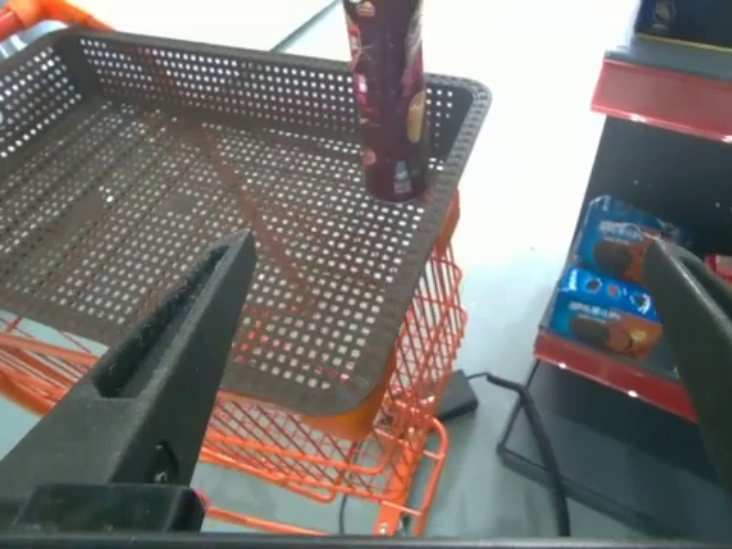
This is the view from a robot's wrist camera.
Along the viewing direction, how far away is the chip can located at (388, 93) in cm? Roughly is fine. Tell me briefly.
Answer:
Approximately 39 cm.
Verify: the spot at (639, 174) has smaller depth from the camera than the spot at (98, 435).
Answer:
nope
Is the distance from the camera to the spot at (96, 397) greater than the distance to the spot at (709, 197)?
Answer:
nope
how far away is the chip can located at (388, 93) from the spot at (461, 455)
[cm] Roughly is fine. Tell me briefly.
Answer:
It comes to 83 cm.
Estimate how far from the lens the spot at (612, 227) is. [cm] Roughly is fine. Tell me briefly.
Answer:
Looks like 67 cm.
How far does the spot at (633, 407) lie from the point of view of this shot in cm? Roughly is fine. Tell me briefly.
Answer:
97 cm.
